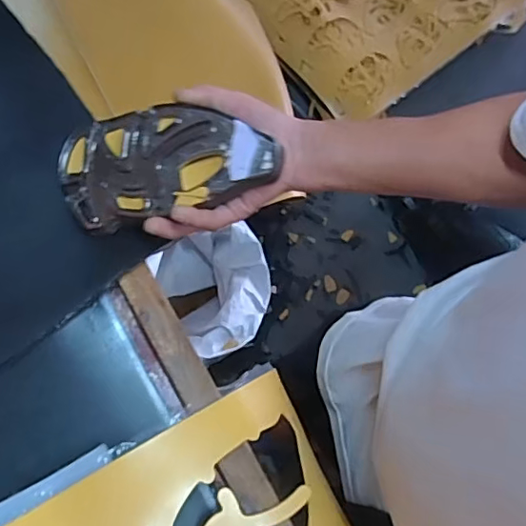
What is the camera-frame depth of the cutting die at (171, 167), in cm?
50.4
